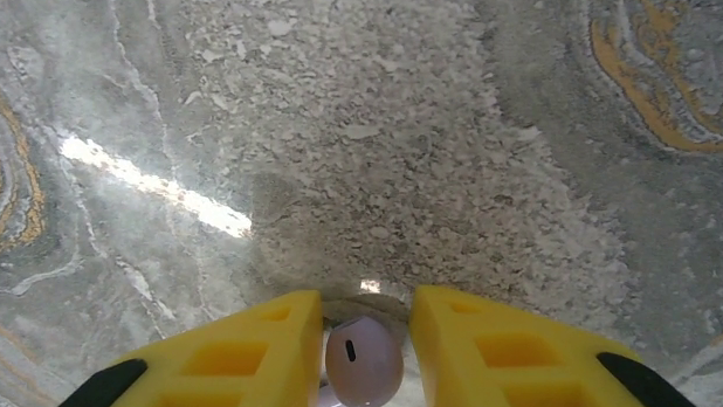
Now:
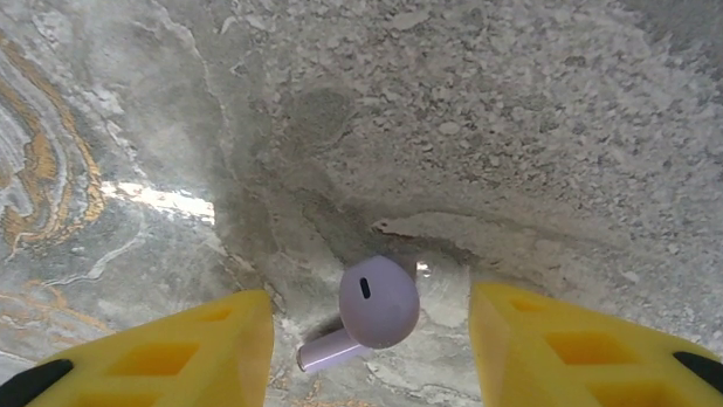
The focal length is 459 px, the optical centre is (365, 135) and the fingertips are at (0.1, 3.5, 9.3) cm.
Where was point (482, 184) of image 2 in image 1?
[401, 286]
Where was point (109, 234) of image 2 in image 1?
[40, 257]
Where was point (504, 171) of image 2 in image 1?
[423, 279]
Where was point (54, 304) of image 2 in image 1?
out of view
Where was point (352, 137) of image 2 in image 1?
[289, 221]
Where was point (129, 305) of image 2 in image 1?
[46, 326]
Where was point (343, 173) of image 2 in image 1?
[275, 251]
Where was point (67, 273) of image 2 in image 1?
out of view
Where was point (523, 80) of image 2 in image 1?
[454, 205]
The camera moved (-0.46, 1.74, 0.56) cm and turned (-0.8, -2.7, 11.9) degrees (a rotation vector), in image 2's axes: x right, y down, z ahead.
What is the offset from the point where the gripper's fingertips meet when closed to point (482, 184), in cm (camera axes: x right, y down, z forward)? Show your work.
In image 1: (401, 286)
Lens distortion: small
With the camera's turn undone = (401, 286) rotated by (0.8, 2.7, -11.9) degrees = (452, 267)
Parallax in y = 267 - 184 = 83 px
Pixels from centre = 267 - 135 = 132 px
Depth = (focal length * move down - pixels from centre * move ahead) / parallax = (459 * 1.74 - 132 * 0.56) / 83 = (798.66 - 73.92) / 83 = 724.74 / 83 = 8.7 cm
Right of the camera = (x - centre x) * depth / focal length = (482 - 365) * 8.7 / 459 = 2.2 cm
Down from the camera = (y - centre y) * depth / focal length = (184 - 135) * 8.7 / 459 = 0.9 cm
Offset = (right, down, depth) - fingertips = (2.2, 0.9, 8.7) - (0.1, 3.5, 9.3) = (2.1, -2.6, -0.6) cm
Between the fingers? no
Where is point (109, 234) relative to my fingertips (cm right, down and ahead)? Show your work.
In image 1: (40, 257)
Lens distortion: small
With the camera's turn undone = (40, 257) rotated by (0.8, 2.7, -11.9) degrees = (103, 307)
Parallax in y = 307 - 234 = 73 px
Pixels from centre = 307 - 135 = 172 px
Depth = (focal length * move down - pixels from centre * move ahead) / parallax = (459 * 1.74 - 172 * 0.56) / 73 = (798.66 - 96.32) / 73 = 702.34 / 73 = 9.6 cm
Right of the camera = (x - centre x) * depth / focal length = (109 - 365) * 9.6 / 459 = -5.4 cm
Down from the camera = (y - centre y) * depth / focal length = (234 - 135) * 9.6 / 459 = 2.1 cm
Offset = (right, down, depth) - fingertips = (-5.4, 2.1, 9.6) - (0.1, 3.5, 9.3) = (-5.5, -1.4, 0.3) cm
Between the fingers? no
